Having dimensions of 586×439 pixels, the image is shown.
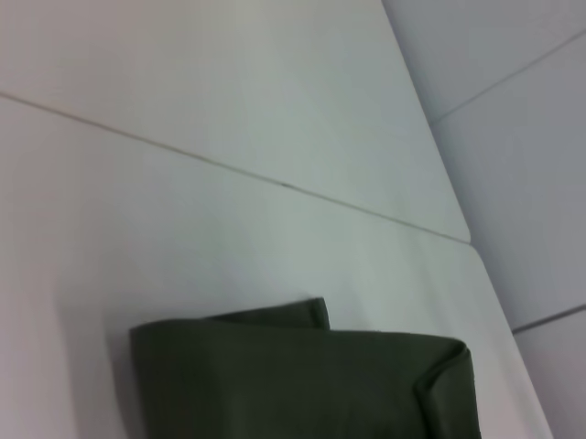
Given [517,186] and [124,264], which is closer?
[124,264]

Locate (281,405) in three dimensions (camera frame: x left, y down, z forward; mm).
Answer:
(3, 109, 333)

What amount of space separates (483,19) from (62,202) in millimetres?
825

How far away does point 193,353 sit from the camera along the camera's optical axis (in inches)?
12.01

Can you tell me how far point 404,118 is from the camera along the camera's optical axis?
2.891 ft

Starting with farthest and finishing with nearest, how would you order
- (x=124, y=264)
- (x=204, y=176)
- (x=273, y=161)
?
(x=273, y=161), (x=204, y=176), (x=124, y=264)

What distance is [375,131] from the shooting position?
2.529 ft

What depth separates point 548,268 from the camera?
0.834m

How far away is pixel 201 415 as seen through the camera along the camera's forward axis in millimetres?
295

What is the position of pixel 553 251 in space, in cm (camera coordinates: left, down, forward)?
(-39.3, 4.1, 83.1)

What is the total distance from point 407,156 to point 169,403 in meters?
0.610

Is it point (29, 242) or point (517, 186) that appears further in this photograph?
point (517, 186)

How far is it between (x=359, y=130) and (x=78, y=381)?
0.520m

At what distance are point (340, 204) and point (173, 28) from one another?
0.796 feet

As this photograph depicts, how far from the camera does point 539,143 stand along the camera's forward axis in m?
0.861

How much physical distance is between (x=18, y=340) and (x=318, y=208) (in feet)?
1.096

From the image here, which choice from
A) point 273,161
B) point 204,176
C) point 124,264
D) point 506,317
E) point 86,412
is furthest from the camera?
point 506,317

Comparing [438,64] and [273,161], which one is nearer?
[273,161]

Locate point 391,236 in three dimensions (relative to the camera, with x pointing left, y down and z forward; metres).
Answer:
(-0.125, 0.016, 0.665)

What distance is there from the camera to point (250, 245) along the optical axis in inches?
17.77

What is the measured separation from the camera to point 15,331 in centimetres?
28.0

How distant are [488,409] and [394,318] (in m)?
0.188

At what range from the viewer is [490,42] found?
0.927 metres
